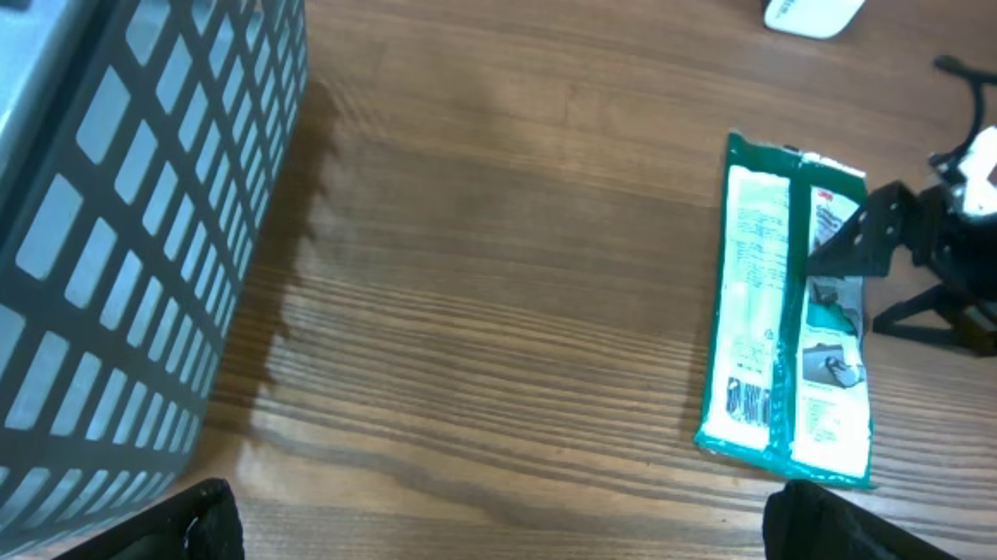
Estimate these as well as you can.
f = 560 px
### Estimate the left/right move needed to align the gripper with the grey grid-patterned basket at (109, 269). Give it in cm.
About 13.9 cm to the left, I think.

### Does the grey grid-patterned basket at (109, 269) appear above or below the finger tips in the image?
The grey grid-patterned basket at (109, 269) appears above the finger tips in the image.

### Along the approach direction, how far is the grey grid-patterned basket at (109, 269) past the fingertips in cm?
It's 10.7 cm.

